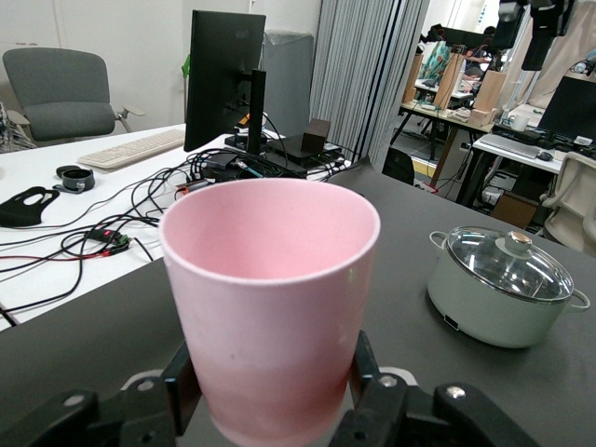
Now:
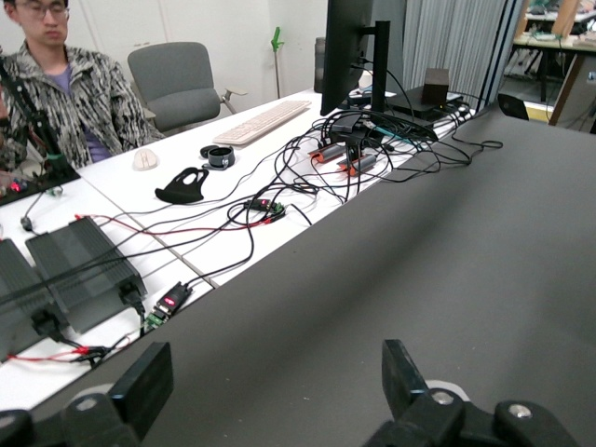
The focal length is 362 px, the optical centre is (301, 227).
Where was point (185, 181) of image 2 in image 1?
[27, 201]
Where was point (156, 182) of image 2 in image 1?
out of view
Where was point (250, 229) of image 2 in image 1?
[82, 261]
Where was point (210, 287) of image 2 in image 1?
[9, 324]
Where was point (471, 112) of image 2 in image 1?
[346, 163]
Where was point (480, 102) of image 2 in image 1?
[354, 156]
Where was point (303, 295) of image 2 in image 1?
[114, 337]
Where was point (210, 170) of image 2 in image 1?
[62, 193]
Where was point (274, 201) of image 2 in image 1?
[119, 233]
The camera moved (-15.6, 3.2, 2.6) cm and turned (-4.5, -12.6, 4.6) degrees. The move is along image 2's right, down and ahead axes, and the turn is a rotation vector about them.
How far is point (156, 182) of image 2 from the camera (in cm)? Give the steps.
Match in image 1: out of view, so can't triangulate
Depth ≈ 94.6 cm
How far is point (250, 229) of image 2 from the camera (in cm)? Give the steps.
Match in image 1: (82, 261)
Lens distortion: small
Corrected for the turn = (82, 261) rotated by (4.5, 12.6, -4.6) degrees = (182, 243)
Parallax in x = 182 - 250 = -68 px
Pixels from centre = 182 - 301 = -119 px
Depth = (focal length * move right - pixels from centre * move ahead) / parallax = (362 * (-15.6) - (-119) * 2.6) / (-68) = (-5647.2 - (-309.4)) / (-68) = -5337.8 / (-68) = 78.5 cm
